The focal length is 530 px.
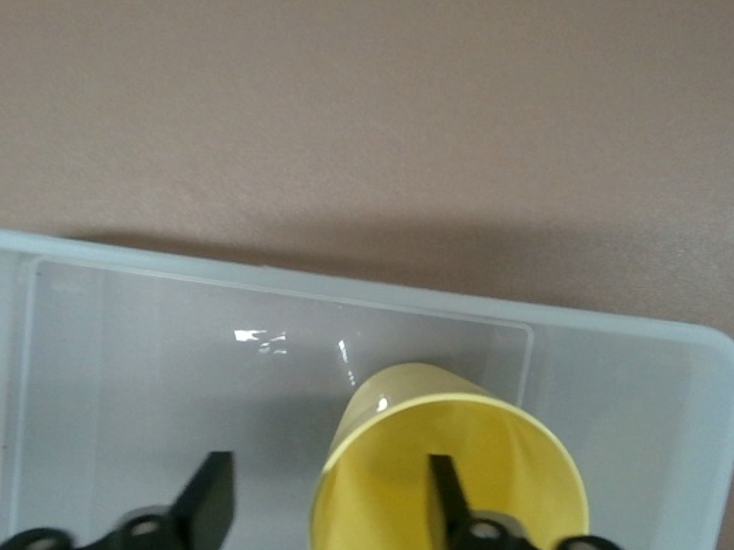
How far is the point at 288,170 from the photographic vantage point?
22.0 centimetres

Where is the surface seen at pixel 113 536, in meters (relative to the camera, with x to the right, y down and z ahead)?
(-0.054, 0.056, 0.109)

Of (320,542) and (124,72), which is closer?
(320,542)

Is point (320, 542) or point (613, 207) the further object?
point (613, 207)

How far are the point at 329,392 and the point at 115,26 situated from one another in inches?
6.79

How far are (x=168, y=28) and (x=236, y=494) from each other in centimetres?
19.6

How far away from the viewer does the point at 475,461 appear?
20.4 cm

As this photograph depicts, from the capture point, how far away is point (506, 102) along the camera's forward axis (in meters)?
0.222

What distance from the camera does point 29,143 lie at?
0.215 m

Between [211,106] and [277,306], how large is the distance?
3.37 inches

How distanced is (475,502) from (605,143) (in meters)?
0.155

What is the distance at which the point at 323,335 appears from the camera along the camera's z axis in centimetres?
22.3

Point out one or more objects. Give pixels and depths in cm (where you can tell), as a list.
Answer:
- clear bin (635, 342)
- cup (471, 443): 21.1 cm

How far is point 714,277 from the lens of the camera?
22.9 cm

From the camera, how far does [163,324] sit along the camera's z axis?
0.220 metres

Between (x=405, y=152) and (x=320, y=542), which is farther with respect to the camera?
(x=405, y=152)

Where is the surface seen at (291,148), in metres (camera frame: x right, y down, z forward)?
(-0.031, -0.051, 0.220)

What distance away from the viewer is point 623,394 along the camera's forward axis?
0.230 m
